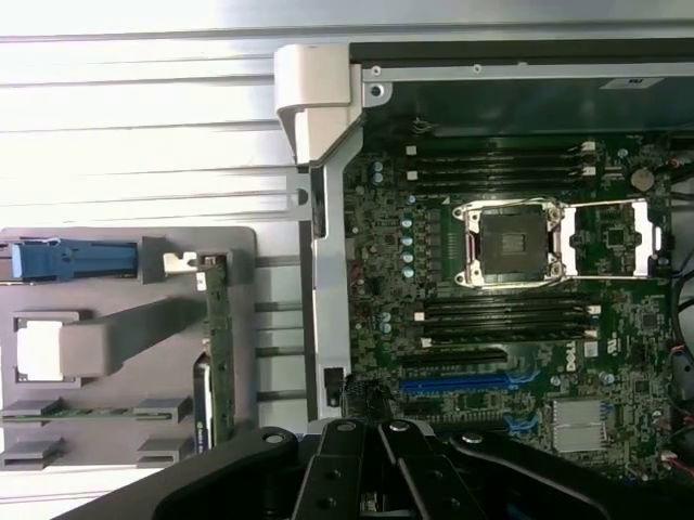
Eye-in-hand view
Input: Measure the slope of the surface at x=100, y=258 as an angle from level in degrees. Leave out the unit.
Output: 88
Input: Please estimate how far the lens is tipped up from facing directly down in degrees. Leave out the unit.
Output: 2
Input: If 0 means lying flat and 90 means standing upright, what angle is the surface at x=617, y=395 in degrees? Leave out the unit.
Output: 1
